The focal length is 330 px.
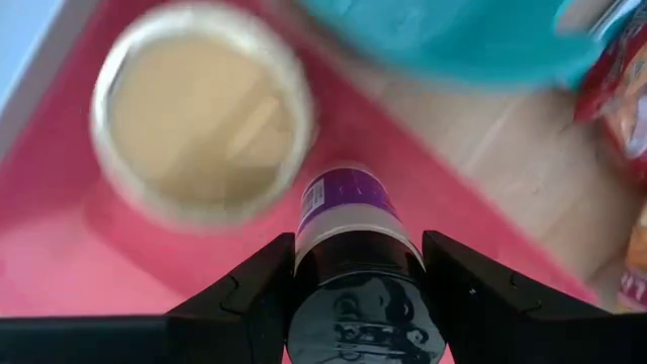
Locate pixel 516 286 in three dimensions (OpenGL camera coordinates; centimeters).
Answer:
(3.9, -2.1, -6.6)

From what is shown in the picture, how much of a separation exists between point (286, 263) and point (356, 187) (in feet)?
0.143

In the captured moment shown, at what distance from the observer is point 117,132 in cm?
8.9

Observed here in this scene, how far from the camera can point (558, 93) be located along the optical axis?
0.630ft

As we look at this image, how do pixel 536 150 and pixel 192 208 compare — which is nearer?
pixel 192 208

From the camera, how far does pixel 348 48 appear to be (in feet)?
0.615

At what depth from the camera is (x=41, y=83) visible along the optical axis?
129 millimetres

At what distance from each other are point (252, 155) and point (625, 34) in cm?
19.7

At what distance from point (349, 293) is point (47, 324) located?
5.4 centimetres

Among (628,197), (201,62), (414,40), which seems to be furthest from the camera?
(628,197)

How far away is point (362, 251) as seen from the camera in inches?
3.16

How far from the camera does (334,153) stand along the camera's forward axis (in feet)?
0.664

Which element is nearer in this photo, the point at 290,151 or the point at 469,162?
the point at 290,151

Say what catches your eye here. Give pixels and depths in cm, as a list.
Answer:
- purple label [351,189]: 11.6 cm
- round tan-rimmed container [200,123]: 8.8 cm

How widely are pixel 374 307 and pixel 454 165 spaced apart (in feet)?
0.500

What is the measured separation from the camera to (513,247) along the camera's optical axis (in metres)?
0.216

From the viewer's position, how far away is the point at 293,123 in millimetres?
88

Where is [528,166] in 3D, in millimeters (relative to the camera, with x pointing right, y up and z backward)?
(126, 11, -203)
